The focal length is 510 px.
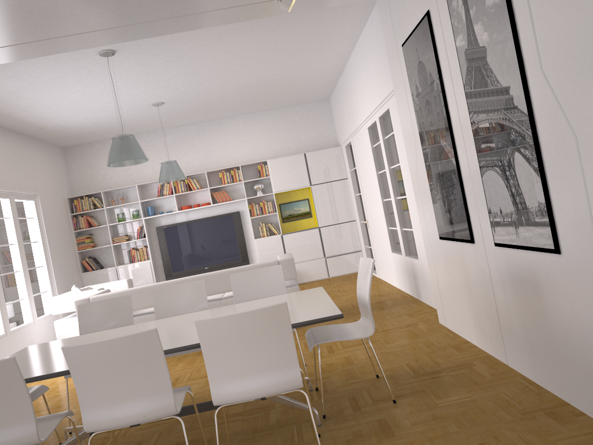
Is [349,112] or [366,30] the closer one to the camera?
[366,30]

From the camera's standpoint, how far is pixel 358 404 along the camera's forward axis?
3.49m

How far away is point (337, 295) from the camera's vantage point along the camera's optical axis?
785cm

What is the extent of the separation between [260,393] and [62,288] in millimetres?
7289

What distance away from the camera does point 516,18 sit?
8.79 feet

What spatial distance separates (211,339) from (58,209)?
778 cm

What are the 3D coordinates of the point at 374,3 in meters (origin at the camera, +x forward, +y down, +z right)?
(5.78, -2.34, 0.88)

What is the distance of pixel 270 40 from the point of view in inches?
249

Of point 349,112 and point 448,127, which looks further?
point 349,112

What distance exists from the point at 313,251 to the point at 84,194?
4.65 m

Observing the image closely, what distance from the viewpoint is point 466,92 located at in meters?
3.43

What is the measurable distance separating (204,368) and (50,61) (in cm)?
370

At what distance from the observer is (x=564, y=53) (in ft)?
7.67

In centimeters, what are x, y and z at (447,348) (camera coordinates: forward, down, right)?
(430, 115, 126)

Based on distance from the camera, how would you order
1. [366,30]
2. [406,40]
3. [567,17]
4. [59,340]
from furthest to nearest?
[366,30] > [406,40] > [59,340] > [567,17]

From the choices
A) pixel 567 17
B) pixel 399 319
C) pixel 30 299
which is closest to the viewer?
pixel 567 17

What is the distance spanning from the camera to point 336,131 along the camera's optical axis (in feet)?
33.8

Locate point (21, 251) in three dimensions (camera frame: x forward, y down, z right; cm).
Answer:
(765, 59, -410)

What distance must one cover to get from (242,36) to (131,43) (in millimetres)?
1259

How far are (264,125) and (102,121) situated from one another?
3116 mm

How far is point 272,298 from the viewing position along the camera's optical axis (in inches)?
162

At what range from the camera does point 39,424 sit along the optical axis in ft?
9.35

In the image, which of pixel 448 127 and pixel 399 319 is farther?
pixel 399 319
